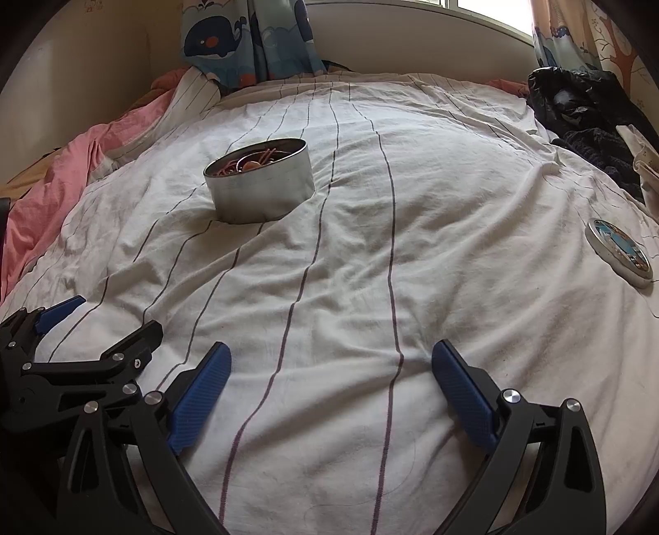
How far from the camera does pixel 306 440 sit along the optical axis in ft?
0.250

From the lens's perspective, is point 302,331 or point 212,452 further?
point 302,331

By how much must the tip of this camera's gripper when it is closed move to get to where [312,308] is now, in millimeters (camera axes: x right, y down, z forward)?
(-11, -19, 4)

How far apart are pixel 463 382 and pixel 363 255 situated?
10.0 cm

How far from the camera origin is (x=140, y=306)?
0.139m

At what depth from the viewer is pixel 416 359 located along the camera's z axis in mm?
102

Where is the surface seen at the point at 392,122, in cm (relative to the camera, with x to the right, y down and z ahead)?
(10.6, -26.4, 36.8)

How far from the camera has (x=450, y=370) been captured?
8.7cm

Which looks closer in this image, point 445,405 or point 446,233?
point 445,405

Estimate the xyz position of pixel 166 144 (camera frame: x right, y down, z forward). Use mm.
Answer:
(-412, -331, 474)

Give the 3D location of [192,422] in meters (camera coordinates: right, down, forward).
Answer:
(-0.048, 0.050, 0.067)

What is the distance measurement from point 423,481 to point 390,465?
0.014 metres

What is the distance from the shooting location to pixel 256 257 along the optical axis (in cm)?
16.5

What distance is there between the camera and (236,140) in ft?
1.152

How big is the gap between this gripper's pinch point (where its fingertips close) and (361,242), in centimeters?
7.2

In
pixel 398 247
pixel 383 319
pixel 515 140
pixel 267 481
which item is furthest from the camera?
pixel 515 140

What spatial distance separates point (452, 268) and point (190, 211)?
222 mm

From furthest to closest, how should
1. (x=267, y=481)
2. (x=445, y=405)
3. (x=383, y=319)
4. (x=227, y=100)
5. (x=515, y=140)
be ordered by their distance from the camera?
(x=227, y=100), (x=515, y=140), (x=383, y=319), (x=445, y=405), (x=267, y=481)

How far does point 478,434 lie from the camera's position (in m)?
0.060

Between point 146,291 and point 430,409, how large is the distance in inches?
7.46

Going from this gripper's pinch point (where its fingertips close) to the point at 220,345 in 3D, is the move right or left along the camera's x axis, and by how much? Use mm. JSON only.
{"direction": "left", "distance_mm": 51}

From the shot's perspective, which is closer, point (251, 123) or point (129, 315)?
point (129, 315)

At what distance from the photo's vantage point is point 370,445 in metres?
0.076

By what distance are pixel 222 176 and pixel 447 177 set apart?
0.625 feet

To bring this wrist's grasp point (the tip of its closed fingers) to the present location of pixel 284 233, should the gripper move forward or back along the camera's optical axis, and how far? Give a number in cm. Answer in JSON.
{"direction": "forward", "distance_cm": 4.5}

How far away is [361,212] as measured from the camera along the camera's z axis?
18.0 centimetres

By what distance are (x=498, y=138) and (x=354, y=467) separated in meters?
0.584
